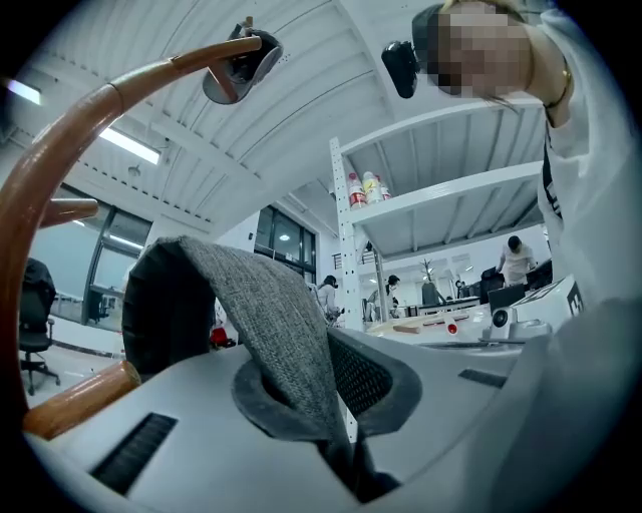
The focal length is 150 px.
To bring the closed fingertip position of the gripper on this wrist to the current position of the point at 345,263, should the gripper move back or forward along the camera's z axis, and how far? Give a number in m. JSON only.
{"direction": "forward", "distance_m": 0.379}

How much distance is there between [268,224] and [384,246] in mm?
4571

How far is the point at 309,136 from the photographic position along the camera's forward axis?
1.493 m

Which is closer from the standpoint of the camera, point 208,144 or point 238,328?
point 238,328

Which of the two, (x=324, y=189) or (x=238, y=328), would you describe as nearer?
(x=238, y=328)

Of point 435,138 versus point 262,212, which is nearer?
point 435,138

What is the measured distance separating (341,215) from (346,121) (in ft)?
5.029

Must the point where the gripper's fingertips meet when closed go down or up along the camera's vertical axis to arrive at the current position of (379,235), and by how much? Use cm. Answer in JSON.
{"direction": "up", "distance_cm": 14.8}

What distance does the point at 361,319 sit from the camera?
0.421 meters

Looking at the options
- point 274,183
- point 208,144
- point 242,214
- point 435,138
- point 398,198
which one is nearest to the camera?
point 398,198

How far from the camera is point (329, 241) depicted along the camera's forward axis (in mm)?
6797

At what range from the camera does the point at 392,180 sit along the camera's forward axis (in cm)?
88.6

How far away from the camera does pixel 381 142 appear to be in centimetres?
64.0

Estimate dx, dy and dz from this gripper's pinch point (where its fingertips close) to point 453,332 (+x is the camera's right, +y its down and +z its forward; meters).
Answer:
(0.304, 0.127, 0.157)

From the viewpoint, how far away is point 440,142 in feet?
1.909

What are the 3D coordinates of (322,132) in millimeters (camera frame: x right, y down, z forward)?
(15, -1406, 1446)

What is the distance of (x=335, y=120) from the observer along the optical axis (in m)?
1.311

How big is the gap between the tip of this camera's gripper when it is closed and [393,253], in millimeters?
973

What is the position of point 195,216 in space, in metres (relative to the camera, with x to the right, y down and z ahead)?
(-2.746, -0.854, 2.695)

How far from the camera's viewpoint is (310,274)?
6177 millimetres

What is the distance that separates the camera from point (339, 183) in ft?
1.983

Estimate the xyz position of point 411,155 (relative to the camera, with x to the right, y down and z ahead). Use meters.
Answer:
(0.512, -0.569, 0.692)

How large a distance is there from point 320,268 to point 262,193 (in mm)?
4415

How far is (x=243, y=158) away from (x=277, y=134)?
586 millimetres

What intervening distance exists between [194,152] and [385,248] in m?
2.222

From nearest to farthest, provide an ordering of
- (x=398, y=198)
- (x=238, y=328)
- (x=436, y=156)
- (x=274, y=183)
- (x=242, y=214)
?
1. (x=238, y=328)
2. (x=398, y=198)
3. (x=436, y=156)
4. (x=274, y=183)
5. (x=242, y=214)

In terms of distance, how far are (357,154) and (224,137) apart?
174.1 cm
